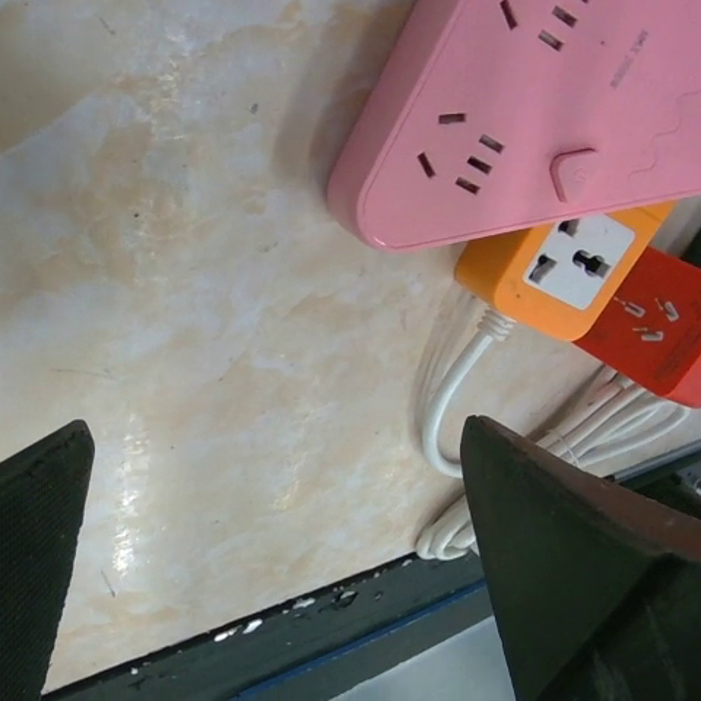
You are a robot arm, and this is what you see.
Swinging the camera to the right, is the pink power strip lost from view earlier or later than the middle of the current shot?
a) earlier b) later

b

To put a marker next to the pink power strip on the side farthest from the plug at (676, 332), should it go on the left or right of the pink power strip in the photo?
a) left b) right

a

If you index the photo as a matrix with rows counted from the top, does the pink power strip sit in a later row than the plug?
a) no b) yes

a

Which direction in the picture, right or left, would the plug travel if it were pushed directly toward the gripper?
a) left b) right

a

